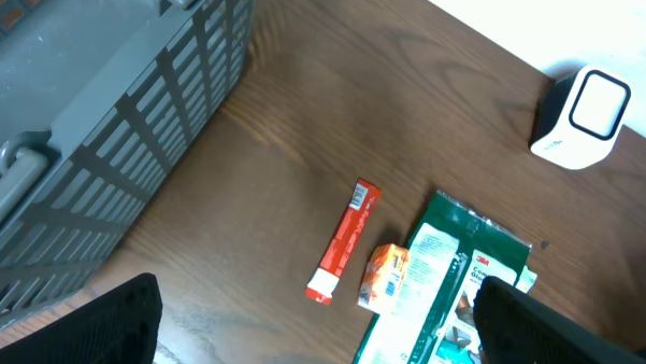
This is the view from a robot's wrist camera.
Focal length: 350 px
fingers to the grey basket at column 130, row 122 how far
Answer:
19.1 centimetres
